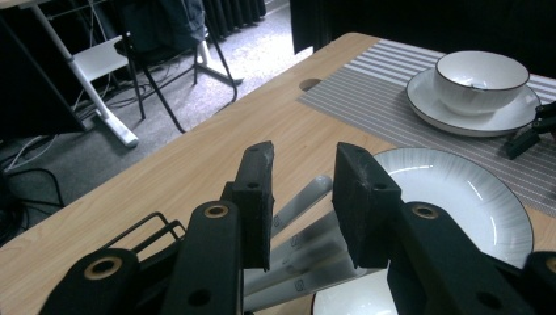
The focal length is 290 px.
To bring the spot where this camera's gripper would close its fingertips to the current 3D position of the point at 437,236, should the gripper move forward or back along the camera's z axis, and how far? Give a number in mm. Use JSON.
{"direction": "back", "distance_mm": 51}

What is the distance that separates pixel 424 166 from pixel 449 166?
1.08 inches

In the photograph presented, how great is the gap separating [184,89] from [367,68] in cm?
151.3

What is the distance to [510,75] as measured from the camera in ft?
1.349

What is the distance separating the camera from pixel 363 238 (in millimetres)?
78

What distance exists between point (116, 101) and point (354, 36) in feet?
5.544

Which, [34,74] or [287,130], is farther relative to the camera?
[34,74]

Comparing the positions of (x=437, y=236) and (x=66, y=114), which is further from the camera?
(x=66, y=114)

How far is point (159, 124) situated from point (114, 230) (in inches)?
53.53

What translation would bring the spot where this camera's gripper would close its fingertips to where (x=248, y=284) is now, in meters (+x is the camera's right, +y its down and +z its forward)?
(-0.023, 0.051, 0.017)

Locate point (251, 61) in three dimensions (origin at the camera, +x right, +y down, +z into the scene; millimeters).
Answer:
(-192, -687, 2015)

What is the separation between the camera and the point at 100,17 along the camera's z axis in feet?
5.330

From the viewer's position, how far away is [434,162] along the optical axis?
1.162 feet

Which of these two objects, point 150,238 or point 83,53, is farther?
point 83,53

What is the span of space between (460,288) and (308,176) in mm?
350

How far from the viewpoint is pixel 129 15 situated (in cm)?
111.6

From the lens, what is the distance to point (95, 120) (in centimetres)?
172.9

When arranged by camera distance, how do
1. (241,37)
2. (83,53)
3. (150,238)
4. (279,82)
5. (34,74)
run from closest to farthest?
(150,238) → (279,82) → (34,74) → (83,53) → (241,37)

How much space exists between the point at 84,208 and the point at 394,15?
154.5 cm

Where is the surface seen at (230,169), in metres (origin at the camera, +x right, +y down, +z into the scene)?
(-0.072, 0.018, 0.428)

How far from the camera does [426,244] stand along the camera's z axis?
0.060m

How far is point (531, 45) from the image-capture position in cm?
110.3

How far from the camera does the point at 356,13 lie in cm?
156.6

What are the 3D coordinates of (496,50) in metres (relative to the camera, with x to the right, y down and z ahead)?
(0.922, -0.455, 1.194)

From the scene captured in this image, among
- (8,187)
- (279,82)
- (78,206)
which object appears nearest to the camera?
(78,206)

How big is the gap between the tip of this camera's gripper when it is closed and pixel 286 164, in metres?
0.308

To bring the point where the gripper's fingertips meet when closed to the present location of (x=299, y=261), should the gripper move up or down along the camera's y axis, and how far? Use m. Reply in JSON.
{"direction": "down", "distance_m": 0.035}
